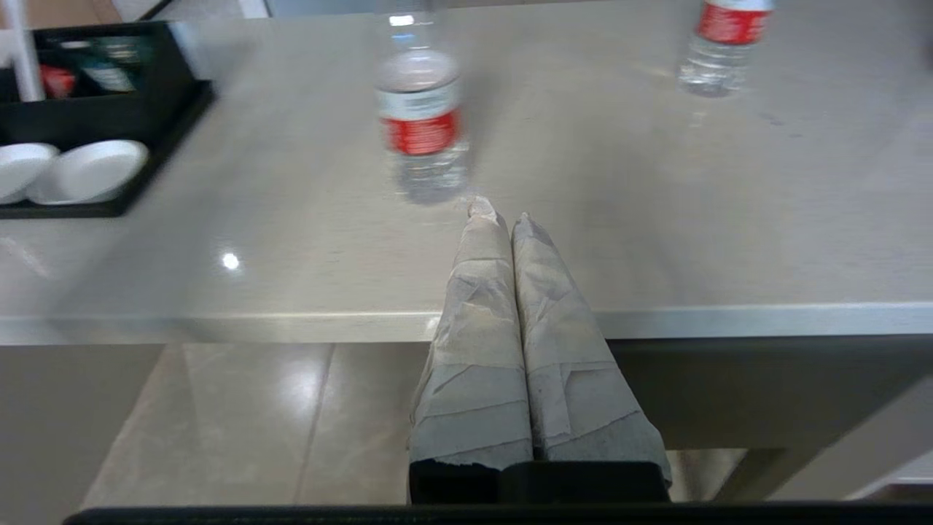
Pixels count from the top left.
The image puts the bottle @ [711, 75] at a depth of 20.2 inches.
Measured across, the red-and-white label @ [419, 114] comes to 2.3 inches.
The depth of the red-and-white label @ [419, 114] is 13.7 inches.
